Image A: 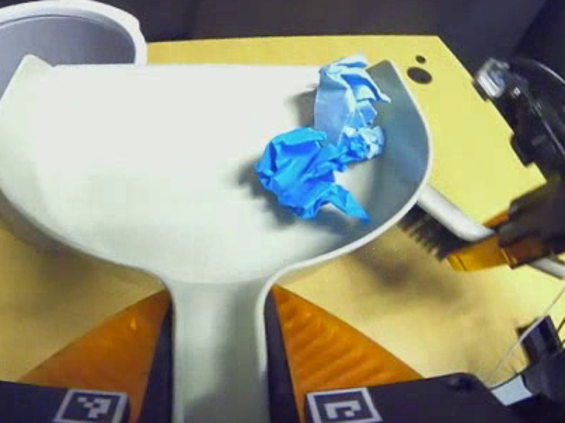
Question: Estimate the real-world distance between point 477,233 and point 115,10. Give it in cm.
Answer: The 3D distance between point 477,233 and point 115,10 comes to 44.3 centimeters.

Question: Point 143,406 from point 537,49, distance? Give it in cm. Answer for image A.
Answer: Between point 143,406 and point 537,49, the distance is 124.9 centimeters.

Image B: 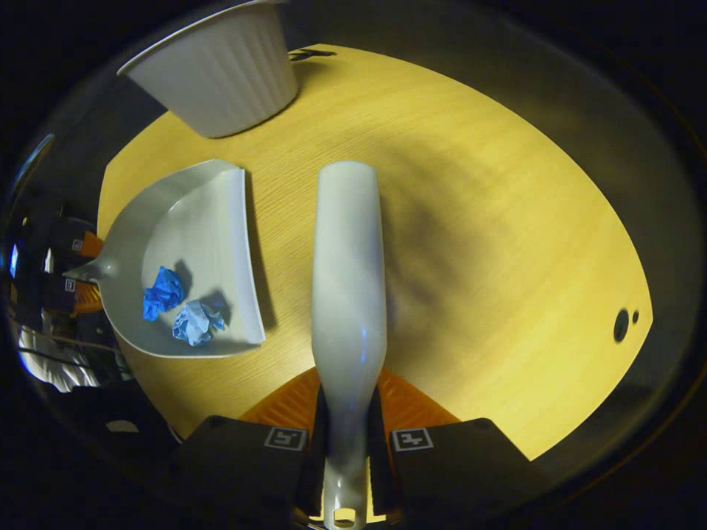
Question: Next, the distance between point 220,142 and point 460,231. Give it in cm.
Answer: The real-world distance between point 220,142 and point 460,231 is approximately 28.6 centimeters.

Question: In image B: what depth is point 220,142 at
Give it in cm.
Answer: Point 220,142 lies at roughly 21.1 centimeters from the camera.

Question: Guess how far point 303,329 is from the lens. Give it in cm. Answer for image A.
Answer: The range from the camera to point 303,329 is 12.2 centimeters.

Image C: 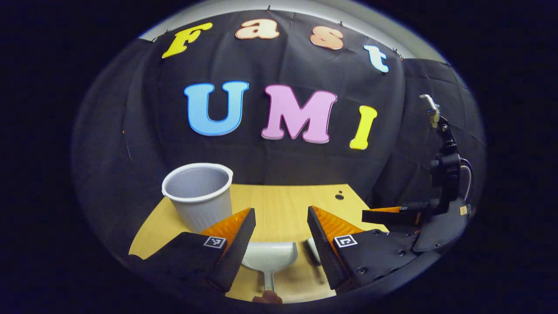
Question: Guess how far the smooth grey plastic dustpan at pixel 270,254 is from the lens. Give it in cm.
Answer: The scene depth at the smooth grey plastic dustpan at pixel 270,254 is 36.2 centimeters.

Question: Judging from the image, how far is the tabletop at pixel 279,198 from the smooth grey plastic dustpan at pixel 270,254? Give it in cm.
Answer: The 3D distance between the tabletop at pixel 279,198 and the smooth grey plastic dustpan at pixel 270,254 comes to 35.3 centimeters.

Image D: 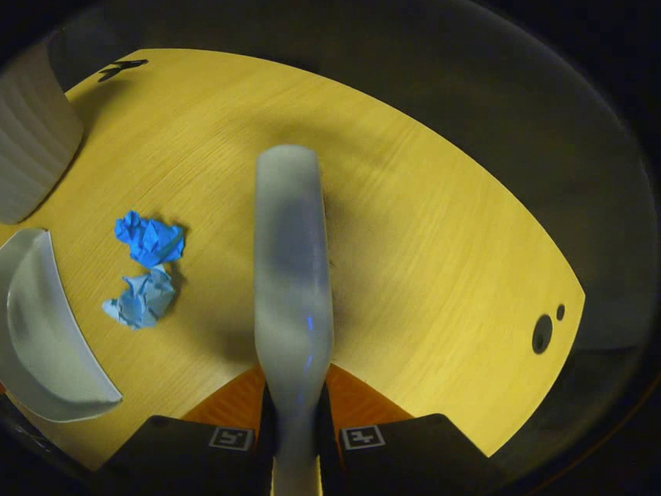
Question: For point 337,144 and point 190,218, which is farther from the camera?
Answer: When point 337,144 and point 190,218 are compared by camera distance, the farther is point 337,144.

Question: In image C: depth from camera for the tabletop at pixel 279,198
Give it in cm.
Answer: The estimated depth of the tabletop at pixel 279,198 from the camera is 68.8 centimeters.

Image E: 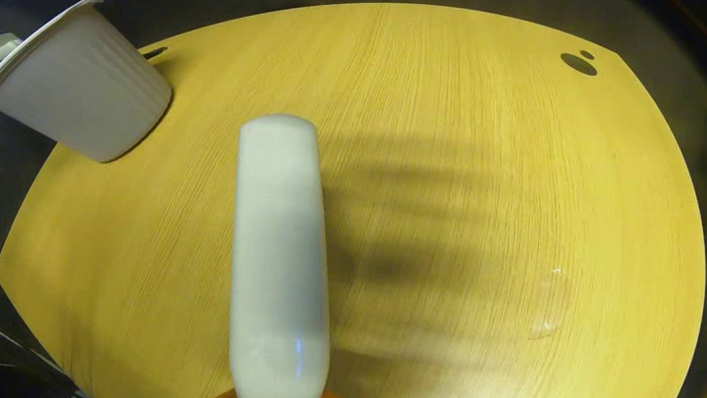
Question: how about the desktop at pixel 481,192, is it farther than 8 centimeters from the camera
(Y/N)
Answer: Y.

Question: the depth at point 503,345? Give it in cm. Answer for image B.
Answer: The distance between the lens and point 503,345 is 19.1 centimeters.

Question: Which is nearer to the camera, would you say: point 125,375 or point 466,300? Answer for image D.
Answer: Weighing point 125,375 against point 466,300 for camera distance, the nearer is point 125,375.

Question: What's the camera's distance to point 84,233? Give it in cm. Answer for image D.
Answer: The depth of point 84,233 is 17.5 centimeters.

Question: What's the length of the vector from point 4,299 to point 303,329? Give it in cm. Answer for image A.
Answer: The estimated distance from point 303,329 to point 4,299 is 46.6 centimeters.

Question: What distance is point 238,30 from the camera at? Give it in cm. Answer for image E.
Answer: The camera sees point 238,30 at a depth of 30.4 centimeters.

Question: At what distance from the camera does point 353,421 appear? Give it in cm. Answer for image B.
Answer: The range from the camera to point 353,421 is 8.6 centimeters.

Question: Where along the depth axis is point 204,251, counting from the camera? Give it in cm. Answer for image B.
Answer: Seen from the camera, point 204,251 lies at a depth of 20.0 centimeters.

